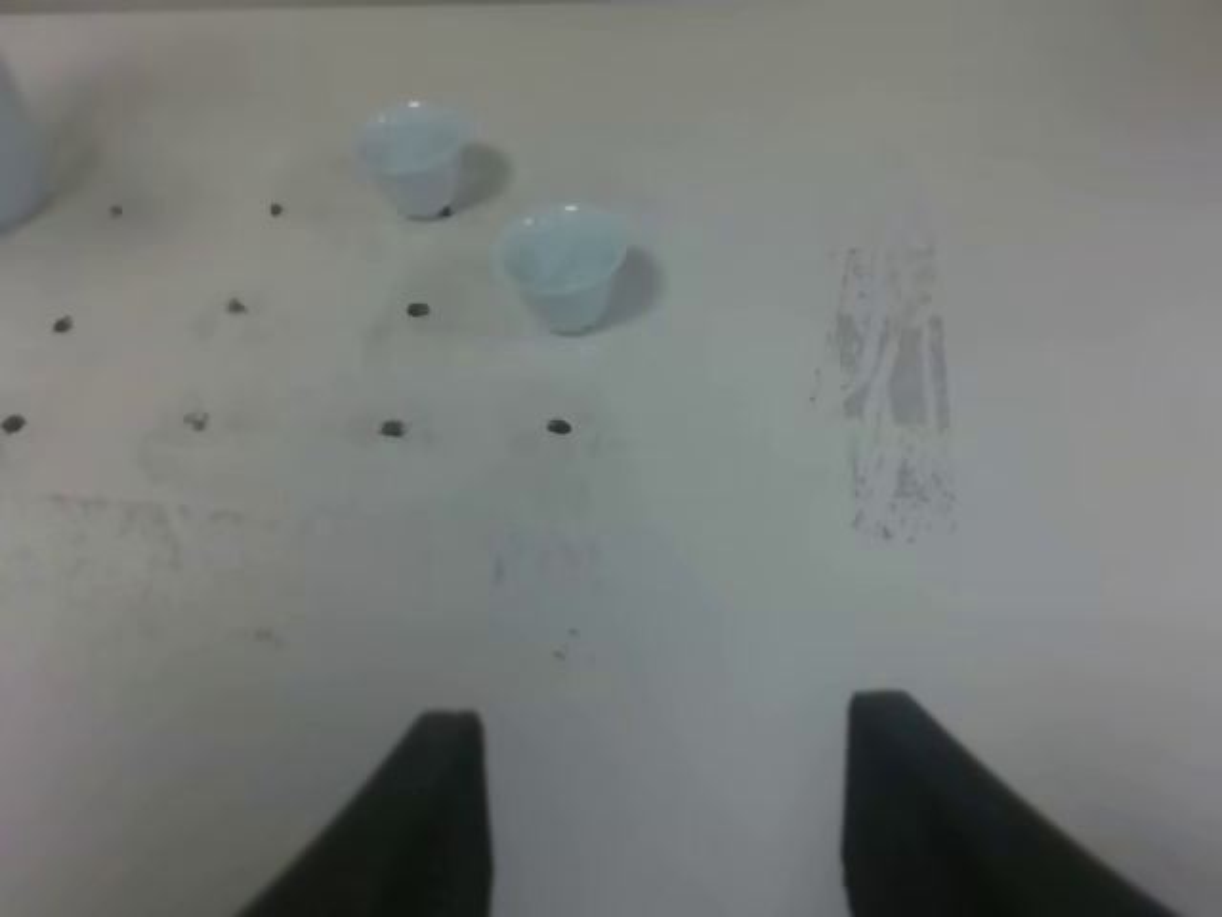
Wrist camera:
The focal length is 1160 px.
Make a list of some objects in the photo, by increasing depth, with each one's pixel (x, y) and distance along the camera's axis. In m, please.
- light blue cup: [564, 260]; 0.525 m
- light blue cup: [411, 149]; 0.576 m
- light blue container: [23, 165]; 0.612 m

